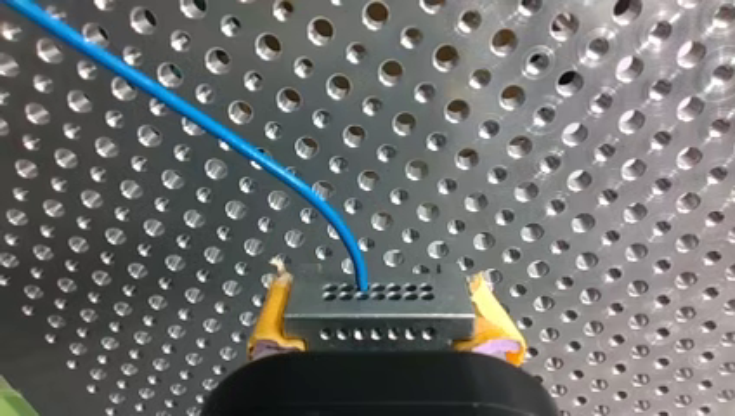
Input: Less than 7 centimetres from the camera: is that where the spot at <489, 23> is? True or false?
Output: false
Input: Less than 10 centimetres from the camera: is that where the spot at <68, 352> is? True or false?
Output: false
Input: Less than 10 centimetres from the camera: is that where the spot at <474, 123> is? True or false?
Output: false
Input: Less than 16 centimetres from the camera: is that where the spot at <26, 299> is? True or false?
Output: false
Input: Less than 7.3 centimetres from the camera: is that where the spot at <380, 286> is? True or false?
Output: false
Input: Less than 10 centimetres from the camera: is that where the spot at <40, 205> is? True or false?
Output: false
